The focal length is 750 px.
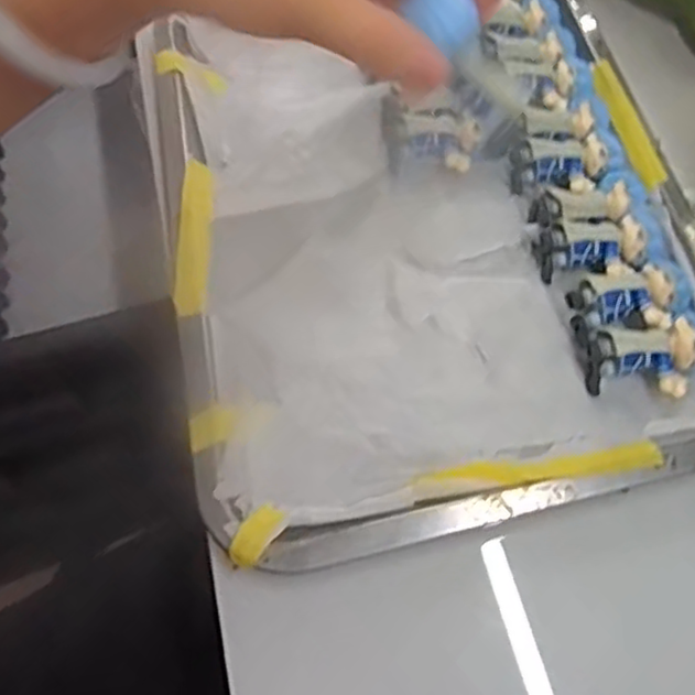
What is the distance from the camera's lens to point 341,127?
398mm

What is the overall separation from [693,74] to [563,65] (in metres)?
0.111

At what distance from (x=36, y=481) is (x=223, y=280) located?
0.496 metres

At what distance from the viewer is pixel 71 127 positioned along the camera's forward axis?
0.787 m

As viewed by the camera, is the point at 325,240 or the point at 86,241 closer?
the point at 325,240

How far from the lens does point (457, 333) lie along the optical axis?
0.359 meters

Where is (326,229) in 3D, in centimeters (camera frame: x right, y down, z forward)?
(-1.0, -6.0, 37.7)

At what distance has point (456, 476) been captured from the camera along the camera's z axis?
32.4cm

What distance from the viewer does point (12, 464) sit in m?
0.727

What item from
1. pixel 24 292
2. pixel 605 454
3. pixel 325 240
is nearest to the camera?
pixel 605 454

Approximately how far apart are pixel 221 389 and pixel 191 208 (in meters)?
0.098

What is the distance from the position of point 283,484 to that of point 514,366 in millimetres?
120

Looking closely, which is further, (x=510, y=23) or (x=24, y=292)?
(x=24, y=292)

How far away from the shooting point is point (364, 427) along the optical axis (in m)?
0.339

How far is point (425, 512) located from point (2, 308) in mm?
535

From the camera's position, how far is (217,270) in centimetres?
37.1

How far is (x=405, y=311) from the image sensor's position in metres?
0.362

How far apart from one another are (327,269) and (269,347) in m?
0.049

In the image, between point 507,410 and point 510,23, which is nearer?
point 507,410

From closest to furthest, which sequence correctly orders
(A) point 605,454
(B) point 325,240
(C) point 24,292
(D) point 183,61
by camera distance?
(A) point 605,454, (B) point 325,240, (D) point 183,61, (C) point 24,292

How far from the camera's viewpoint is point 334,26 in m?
0.212

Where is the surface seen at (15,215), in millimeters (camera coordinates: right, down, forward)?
(-320, -132, 764)

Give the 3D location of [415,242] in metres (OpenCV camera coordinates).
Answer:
(0.035, -0.054, 0.379)
